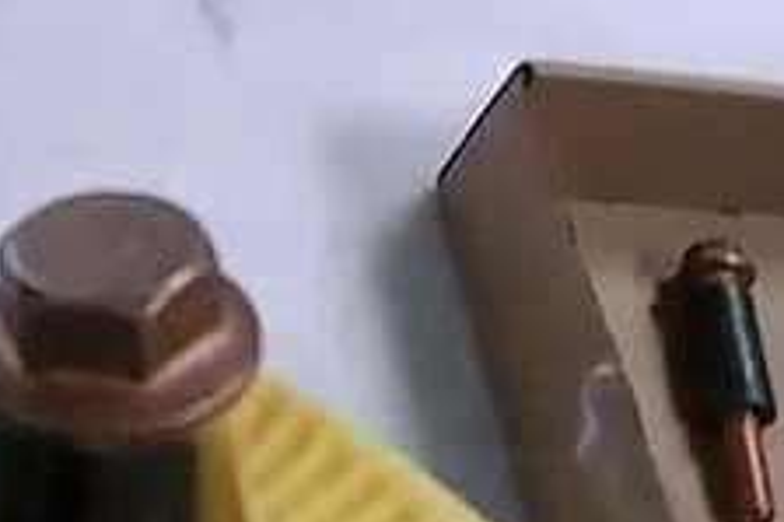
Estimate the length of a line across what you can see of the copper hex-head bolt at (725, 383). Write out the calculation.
Real span: about 2.1 cm
Edges: (680, 391), (767, 377)
Apparent span = sqrt((767 - 680)^2 + (391 - 377)^2) = 88 px
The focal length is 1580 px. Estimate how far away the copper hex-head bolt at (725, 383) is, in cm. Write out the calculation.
Depth = focal length * real span / apparent span = 1580 * 2.1 / 88 = 37.7 cm
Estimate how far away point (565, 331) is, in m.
0.35
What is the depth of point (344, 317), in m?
0.37
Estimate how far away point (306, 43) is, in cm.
42.2
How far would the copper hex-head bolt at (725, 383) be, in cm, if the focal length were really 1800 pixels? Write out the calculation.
Depth = focal length * real span / apparent span = 1800 * 2.1 / 88 = 43.0 cm
